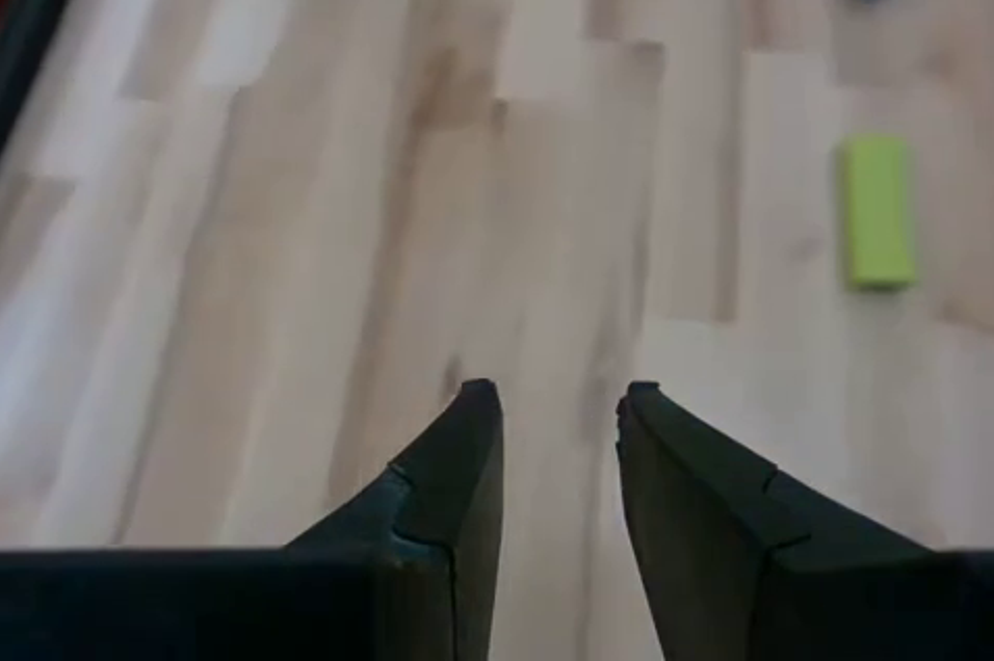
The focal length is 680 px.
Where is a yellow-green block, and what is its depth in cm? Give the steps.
Pixel: (876, 154)
Endpoints: (845, 213), (910, 210)
Apparent size = √((910 − 845)² + (213 − 210)²) = 65 px
True size ≈ 2.9 cm
Depth = focal length × true size ÷ apparent size = 680 × 2.9 ÷ 65 = 30.3 cm
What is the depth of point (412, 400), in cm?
31.4
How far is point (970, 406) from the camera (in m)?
0.291
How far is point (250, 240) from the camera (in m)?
0.349
